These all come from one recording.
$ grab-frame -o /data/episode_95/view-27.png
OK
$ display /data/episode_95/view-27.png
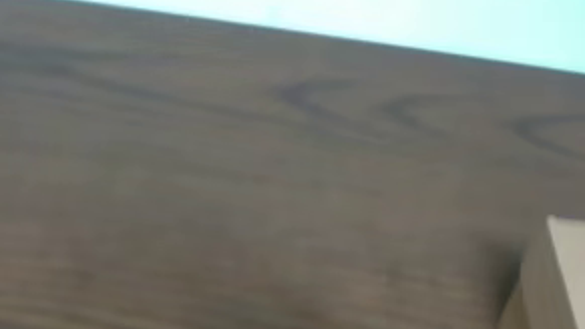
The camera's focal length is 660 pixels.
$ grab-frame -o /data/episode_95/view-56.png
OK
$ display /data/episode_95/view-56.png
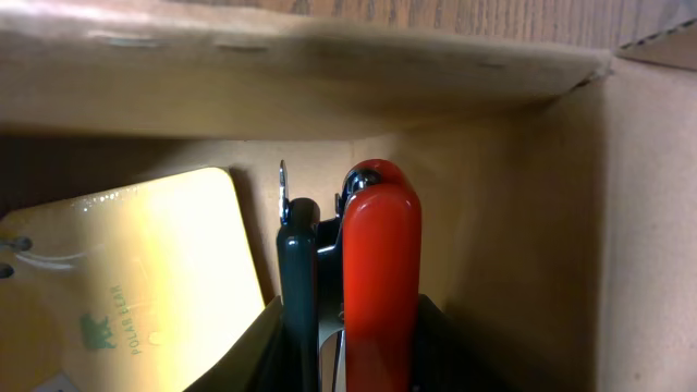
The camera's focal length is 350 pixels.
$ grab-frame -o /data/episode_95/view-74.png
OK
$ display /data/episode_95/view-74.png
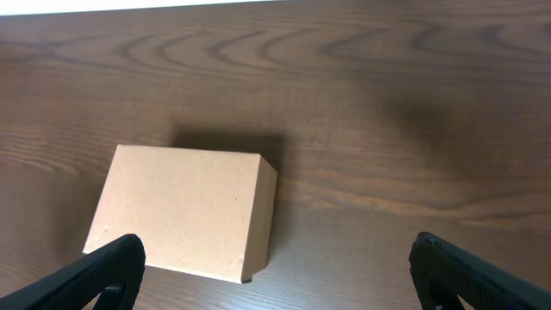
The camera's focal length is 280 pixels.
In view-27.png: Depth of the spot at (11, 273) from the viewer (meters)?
0.408
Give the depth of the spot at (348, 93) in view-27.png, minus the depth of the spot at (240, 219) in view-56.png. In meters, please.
0.447
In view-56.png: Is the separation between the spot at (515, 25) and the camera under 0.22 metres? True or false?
true
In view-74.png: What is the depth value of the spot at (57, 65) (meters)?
0.573
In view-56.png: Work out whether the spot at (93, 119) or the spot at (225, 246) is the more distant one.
spot at (225, 246)
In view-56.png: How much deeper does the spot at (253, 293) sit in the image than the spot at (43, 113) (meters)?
0.052
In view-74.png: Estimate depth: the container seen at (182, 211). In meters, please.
0.310
